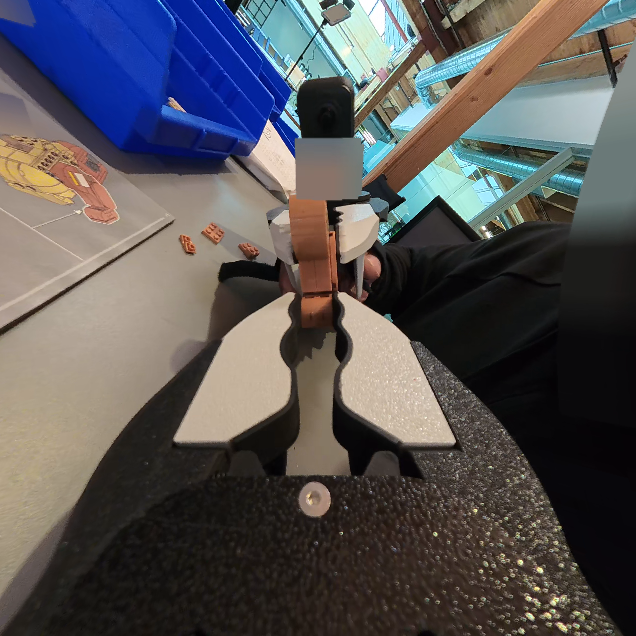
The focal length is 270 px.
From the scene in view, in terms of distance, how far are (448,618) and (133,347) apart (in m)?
0.156

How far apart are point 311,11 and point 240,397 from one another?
21.514ft

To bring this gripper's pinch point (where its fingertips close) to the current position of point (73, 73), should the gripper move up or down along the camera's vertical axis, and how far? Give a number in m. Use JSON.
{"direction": "up", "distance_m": 0.172}

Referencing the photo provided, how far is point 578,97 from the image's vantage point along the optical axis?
2708mm

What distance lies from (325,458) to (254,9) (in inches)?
276.87

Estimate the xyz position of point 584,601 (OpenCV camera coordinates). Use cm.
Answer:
(4.1, 4.4, 4.1)

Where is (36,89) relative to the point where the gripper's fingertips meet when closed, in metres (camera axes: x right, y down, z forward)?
(-0.204, -0.156, 0.052)

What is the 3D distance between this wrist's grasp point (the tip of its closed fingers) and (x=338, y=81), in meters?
0.177

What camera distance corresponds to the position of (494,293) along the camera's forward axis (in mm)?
312

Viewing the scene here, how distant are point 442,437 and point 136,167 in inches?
11.50

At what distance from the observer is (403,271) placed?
43.0cm

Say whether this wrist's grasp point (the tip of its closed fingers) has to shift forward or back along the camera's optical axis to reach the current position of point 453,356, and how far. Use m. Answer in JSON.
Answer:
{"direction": "forward", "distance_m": 0.159}

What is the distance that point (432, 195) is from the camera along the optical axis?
4497 mm

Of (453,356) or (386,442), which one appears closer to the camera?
(386,442)

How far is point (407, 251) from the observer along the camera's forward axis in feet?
1.516

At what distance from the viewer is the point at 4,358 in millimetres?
102

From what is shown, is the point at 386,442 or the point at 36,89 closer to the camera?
the point at 386,442

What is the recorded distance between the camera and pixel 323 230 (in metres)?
0.118

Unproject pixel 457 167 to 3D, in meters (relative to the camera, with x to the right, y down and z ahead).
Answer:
(2.505, -2.707, 4.788)

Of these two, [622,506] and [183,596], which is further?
[622,506]

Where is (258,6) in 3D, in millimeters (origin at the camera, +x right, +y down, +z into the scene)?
(-1007, -5246, 4493)

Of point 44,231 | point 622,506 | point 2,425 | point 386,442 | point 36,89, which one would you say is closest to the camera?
point 386,442

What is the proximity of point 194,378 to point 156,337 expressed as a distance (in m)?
0.092

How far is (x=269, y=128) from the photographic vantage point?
477 millimetres

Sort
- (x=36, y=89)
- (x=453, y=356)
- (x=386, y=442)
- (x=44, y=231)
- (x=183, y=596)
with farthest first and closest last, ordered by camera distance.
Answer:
(x=453, y=356)
(x=36, y=89)
(x=44, y=231)
(x=386, y=442)
(x=183, y=596)

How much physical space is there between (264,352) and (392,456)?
49 millimetres

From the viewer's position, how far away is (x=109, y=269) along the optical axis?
0.155 meters
